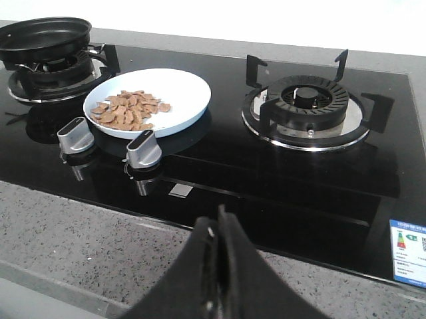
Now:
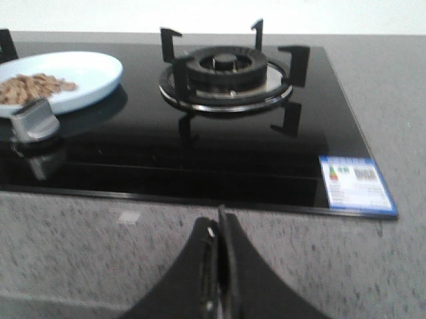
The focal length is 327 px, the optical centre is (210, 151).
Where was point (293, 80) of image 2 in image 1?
[372, 124]
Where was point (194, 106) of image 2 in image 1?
[273, 142]
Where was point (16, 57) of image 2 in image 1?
[119, 69]
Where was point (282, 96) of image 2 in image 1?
[359, 139]
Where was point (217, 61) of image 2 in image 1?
[298, 96]
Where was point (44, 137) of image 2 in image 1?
[151, 164]
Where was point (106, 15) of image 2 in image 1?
[192, 21]
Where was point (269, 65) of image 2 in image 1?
[349, 100]
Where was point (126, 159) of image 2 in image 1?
[215, 194]
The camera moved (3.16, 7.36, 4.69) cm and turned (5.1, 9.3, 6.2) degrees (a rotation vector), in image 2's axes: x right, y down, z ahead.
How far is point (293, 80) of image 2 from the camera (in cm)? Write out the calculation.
Same point in image 1: (372, 124)
Lens distortion: small
Without the rotation = (372, 124) rotated by (-5.1, -9.3, -6.2) degrees = (308, 141)
Parallax in y = 141 - 80 = 61 px
Pixels from centre = 141 - 151 = -10 px
Depth = (focal length * move down - pixels from centre * move ahead) / parallax = (327 * 7.36 - (-10) * 4.69) / 61 = (2406.72 - (-46.9)) / 61 = 2453.62 / 61 = 40.2 cm
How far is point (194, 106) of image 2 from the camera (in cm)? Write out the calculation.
Same point in image 1: (273, 142)
Lens distortion: small
Without the rotation = (273, 142) rotated by (-5.1, -9.3, -6.2) degrees = (220, 167)
Parallax in y = 167 - 106 = 61 px
Pixels from centre = 167 - 151 = 16 px
Depth = (focal length * move down - pixels from centre * move ahead) / parallax = (327 * 7.36 - 16 * 4.69) / 61 = (2406.72 - 75.04) / 61 = 2331.68 / 61 = 38.2 cm
